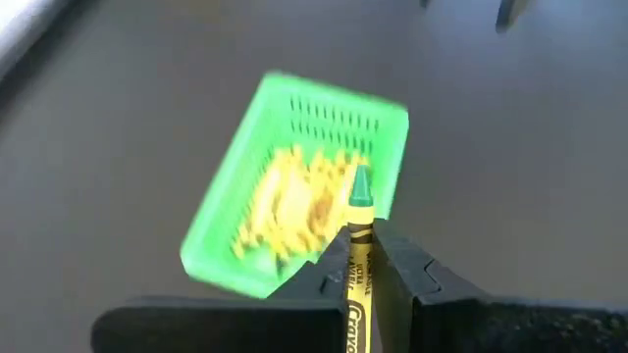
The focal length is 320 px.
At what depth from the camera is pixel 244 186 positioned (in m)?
0.239

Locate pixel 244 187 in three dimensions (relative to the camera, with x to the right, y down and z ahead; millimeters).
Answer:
(-54, 6, 240)

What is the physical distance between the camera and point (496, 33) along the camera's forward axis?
0.340 metres

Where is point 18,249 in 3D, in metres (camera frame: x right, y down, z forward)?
(-0.237, 0.056, 0.250)

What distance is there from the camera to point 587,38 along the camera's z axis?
0.336 m

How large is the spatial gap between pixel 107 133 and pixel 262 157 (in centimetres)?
15.7

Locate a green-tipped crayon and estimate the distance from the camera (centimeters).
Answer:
(357, 230), 9.3 centimeters

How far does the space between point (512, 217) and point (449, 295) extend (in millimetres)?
242

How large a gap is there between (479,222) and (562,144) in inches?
4.56

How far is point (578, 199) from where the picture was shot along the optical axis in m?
0.264

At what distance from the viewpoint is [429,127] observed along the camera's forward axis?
293 mm

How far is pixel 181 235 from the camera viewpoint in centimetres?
25.4

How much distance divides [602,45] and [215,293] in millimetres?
450

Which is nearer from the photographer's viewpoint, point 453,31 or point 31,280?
point 31,280

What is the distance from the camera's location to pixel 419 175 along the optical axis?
0.274m

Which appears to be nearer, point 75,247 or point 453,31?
point 75,247

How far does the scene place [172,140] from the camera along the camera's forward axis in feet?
0.949

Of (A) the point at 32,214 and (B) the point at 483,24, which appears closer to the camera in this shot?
(A) the point at 32,214
